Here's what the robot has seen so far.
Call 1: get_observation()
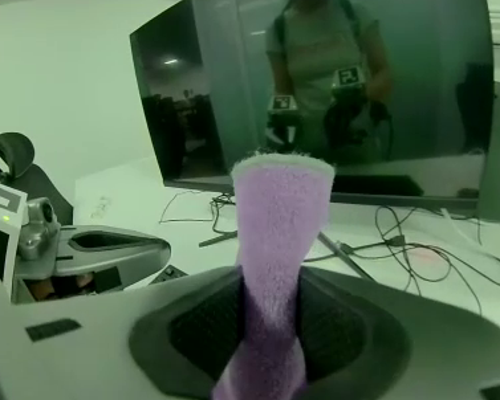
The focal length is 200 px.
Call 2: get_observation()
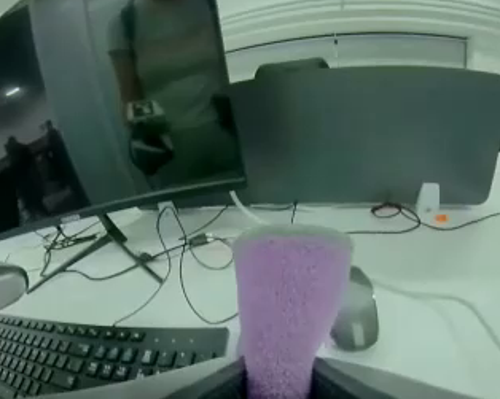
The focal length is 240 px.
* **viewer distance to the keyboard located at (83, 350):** 20.2 centimetres
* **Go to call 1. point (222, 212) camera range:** 53.9 centimetres
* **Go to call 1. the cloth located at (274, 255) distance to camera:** 9.2 centimetres
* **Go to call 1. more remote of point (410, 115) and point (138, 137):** point (138, 137)
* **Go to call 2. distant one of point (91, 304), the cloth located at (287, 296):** point (91, 304)
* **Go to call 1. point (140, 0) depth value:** 150.3 centimetres
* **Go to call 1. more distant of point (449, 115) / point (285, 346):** point (449, 115)
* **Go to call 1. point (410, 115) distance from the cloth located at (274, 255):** 24.1 centimetres
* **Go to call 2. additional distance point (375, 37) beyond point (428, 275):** 237.2 centimetres
